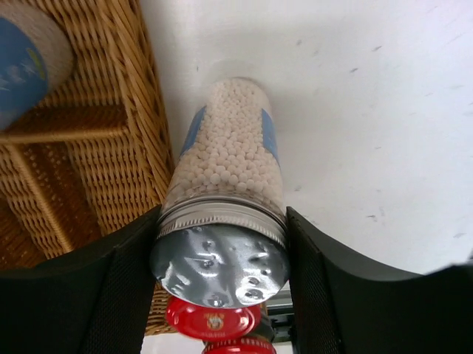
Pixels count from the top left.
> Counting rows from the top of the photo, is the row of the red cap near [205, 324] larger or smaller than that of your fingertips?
larger
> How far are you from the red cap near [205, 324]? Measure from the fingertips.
99 mm
